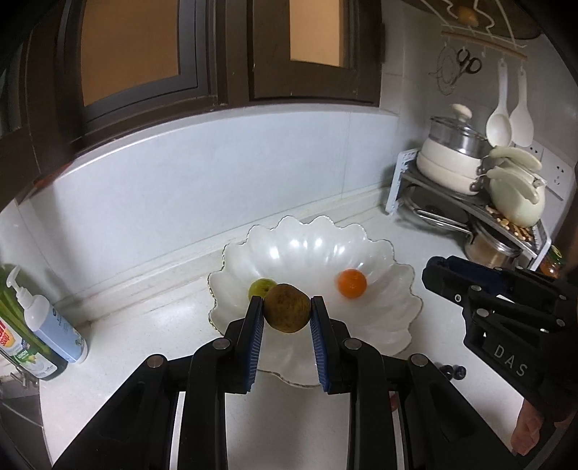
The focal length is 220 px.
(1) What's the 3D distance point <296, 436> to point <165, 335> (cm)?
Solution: About 23 centimeters apart.
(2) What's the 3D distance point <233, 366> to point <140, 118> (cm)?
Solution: About 41 centimeters apart.
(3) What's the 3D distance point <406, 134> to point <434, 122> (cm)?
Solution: About 14 centimeters apart.
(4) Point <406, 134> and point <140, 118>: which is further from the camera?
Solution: Point <406, 134> is the more distant one.
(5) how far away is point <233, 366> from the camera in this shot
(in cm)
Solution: 7 centimeters.
